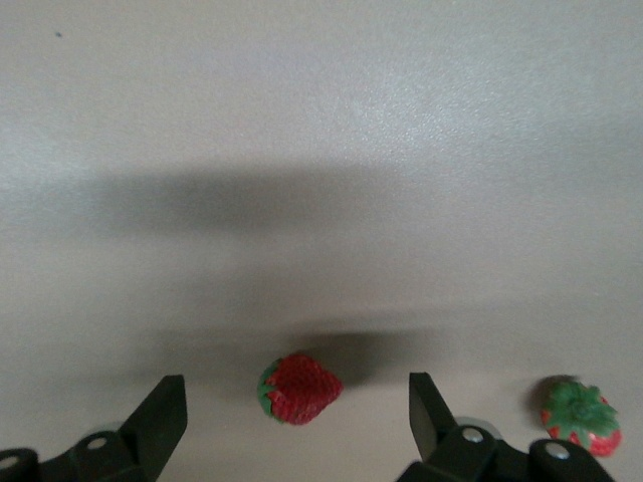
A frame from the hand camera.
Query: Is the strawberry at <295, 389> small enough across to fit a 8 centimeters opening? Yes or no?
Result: Yes.
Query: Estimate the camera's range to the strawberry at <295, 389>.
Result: About 18 centimeters.
